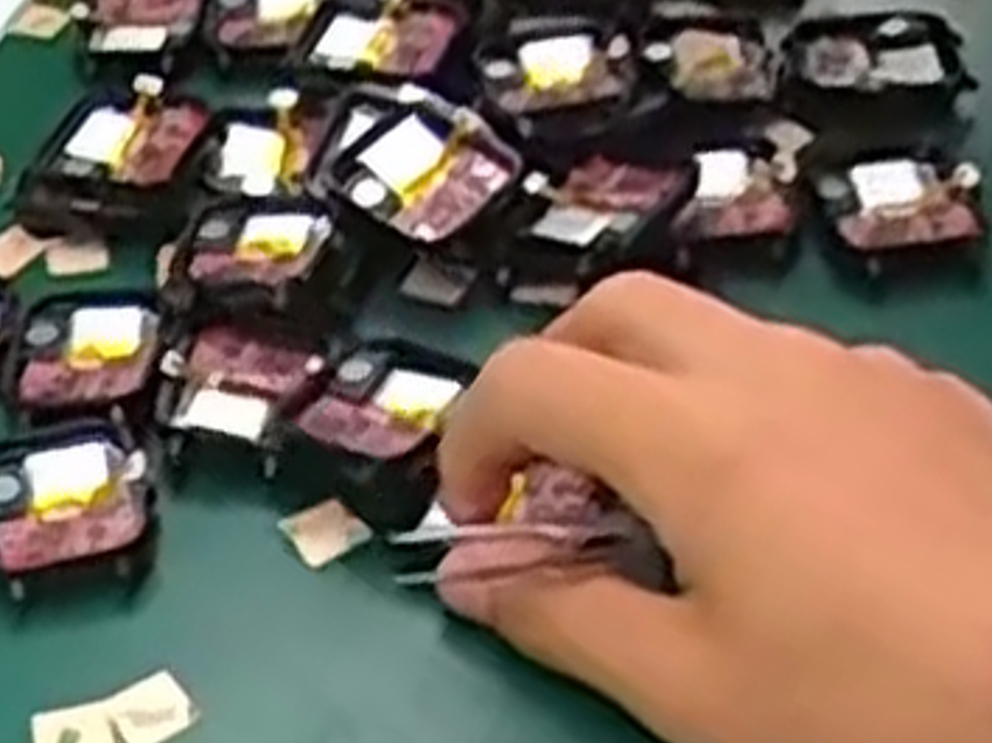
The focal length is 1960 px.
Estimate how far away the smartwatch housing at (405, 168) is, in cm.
48.7
